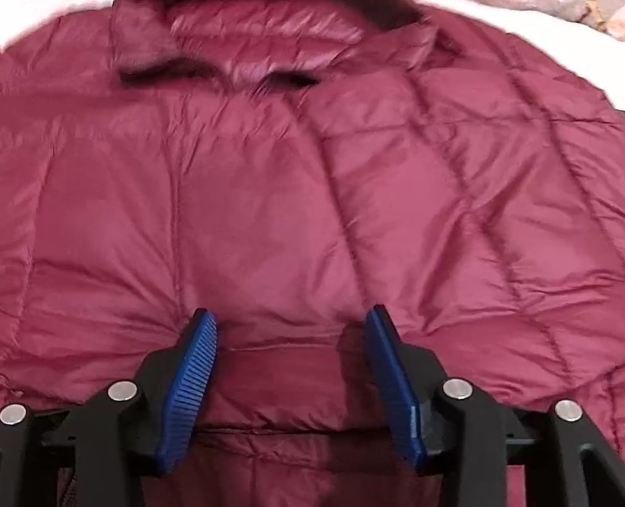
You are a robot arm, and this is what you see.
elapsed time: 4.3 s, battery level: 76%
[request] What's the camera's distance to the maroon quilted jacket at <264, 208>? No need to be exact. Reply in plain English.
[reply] Estimated at 15 centimetres.
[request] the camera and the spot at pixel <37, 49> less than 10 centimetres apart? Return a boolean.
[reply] false
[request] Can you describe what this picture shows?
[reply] A black gripper with blue ridged pads on its two fingers is held over a maroon quilted jacket lying on a white surface.
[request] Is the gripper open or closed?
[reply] Open
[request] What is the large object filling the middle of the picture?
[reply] A maroon quilted jacket
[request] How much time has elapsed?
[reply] 4.3 s
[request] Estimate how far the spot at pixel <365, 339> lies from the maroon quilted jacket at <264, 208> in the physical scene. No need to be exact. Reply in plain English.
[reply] I'd say 7 centimetres.
